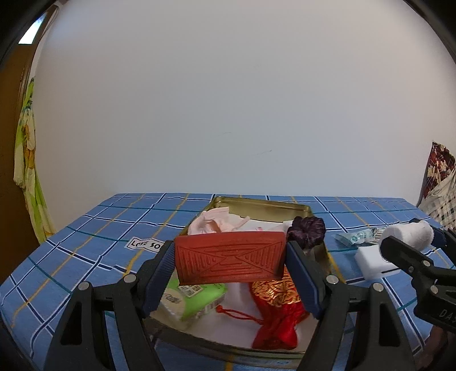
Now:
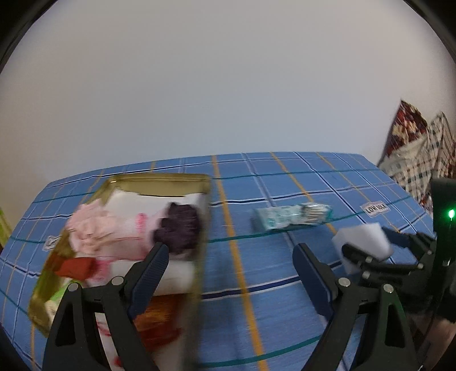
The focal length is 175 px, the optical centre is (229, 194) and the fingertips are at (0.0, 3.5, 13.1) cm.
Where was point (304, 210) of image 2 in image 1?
[373, 231]
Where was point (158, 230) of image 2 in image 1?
[293, 232]
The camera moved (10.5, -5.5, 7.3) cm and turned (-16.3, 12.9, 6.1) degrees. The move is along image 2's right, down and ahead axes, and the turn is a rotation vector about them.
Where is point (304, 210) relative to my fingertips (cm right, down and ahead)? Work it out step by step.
Same point in image 1: (373, 231)
Lens distortion: too large to triangulate
Estimated depth ≈ 21.6 cm
Right of the camera ≈ 9.9 cm
Down from the camera ≈ 2.2 cm
Offset = (right, down, depth) − fingertips = (9.9, 2.2, 21.6) − (0.0, 3.5, 13.1) = (9.9, -1.3, 8.5) cm
Would the fingertips close on that exact spot? no
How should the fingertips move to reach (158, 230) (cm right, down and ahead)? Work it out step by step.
Same point in image 1: (293, 232)
Lens distortion: too large to triangulate
Estimated depth ≈ 15.7 cm
Right of the camera ≈ -6.8 cm
Down from the camera ≈ 3.5 cm
Offset = (right, down, depth) − fingertips = (-6.8, 3.5, 15.7) − (0.0, 3.5, 13.1) = (-6.8, 0.0, 2.6) cm
Would the fingertips close on that exact spot? no
